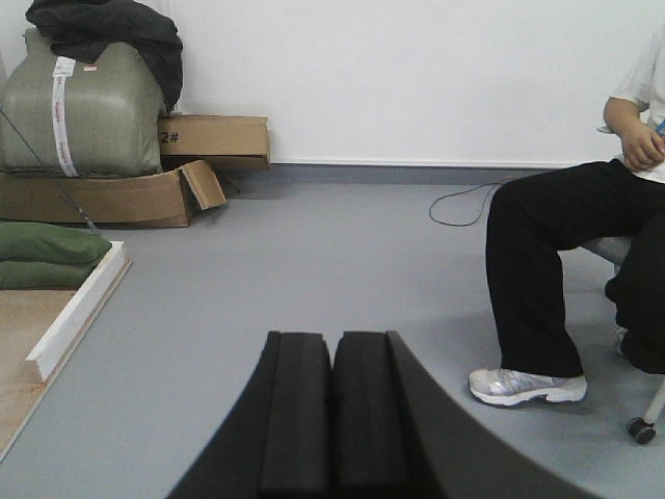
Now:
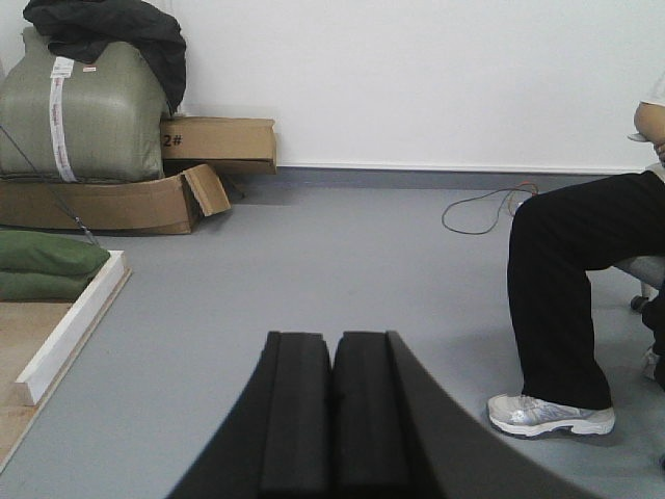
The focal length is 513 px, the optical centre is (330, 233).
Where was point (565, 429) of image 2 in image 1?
[541, 398]
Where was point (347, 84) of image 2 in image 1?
[338, 83]
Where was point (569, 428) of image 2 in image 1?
[545, 397]
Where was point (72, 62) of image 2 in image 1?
[73, 62]
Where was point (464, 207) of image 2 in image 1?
[451, 201]
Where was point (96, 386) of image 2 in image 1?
[101, 365]
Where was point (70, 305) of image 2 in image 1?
[74, 291]
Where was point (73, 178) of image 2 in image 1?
[74, 172]
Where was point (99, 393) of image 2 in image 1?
[104, 371]
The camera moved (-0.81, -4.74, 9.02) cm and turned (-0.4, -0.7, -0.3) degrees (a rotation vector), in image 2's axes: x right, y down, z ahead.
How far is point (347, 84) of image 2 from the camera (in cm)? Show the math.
Same point in image 1: (338, 83)
Lens distortion: small
Without the rotation = (338, 83) rotated by (0.4, 0.7, 0.3) degrees = (345, 79)
Disparity in y = 79 - 84 = -5 px, too small to triangulate
Depth by eye ~ 236.5 cm
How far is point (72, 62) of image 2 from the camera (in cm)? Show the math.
Same point in image 1: (73, 62)
Lens distortion: small
Without the rotation = (73, 62) rotated by (0.4, 0.7, 0.3) degrees = (81, 58)
Disparity in x = 81 - 72 = 9 px, too small to triangulate
Depth by eye ~ 198.8 cm
